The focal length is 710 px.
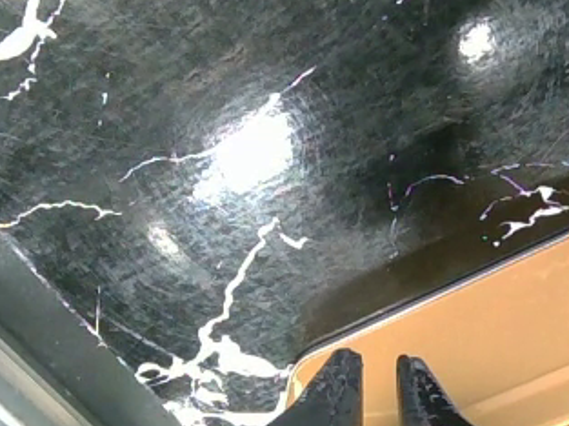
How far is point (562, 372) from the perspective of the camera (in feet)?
0.438

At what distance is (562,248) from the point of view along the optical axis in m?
0.160

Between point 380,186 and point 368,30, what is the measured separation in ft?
0.121

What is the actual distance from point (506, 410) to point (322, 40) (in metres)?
0.087

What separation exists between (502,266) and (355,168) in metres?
0.044

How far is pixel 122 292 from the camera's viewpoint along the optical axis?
0.194m

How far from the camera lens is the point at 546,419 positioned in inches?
5.08

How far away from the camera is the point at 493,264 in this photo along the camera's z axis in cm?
17.6

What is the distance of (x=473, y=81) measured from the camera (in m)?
0.156

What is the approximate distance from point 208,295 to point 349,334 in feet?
0.127

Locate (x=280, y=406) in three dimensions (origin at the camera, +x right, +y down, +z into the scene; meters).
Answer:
(-0.001, 0.057, 0.208)

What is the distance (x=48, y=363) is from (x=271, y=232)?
0.319 ft

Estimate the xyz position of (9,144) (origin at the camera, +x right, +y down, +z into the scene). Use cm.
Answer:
(-6.3, -1.5, 17.7)

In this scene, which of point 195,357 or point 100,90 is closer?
point 100,90

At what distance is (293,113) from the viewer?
16.5cm

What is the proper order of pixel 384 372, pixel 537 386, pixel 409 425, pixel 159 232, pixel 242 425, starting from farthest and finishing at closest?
pixel 242 425, pixel 159 232, pixel 384 372, pixel 537 386, pixel 409 425

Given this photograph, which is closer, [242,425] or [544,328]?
[544,328]

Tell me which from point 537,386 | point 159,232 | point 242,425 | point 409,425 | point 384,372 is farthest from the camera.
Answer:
point 242,425

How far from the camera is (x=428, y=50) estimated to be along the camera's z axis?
154 millimetres

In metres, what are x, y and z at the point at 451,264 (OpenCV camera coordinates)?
(0.043, 0.013, 0.178)

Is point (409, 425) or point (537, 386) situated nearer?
point (409, 425)

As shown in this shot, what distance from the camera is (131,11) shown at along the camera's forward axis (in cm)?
15.9

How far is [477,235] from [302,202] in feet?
0.145
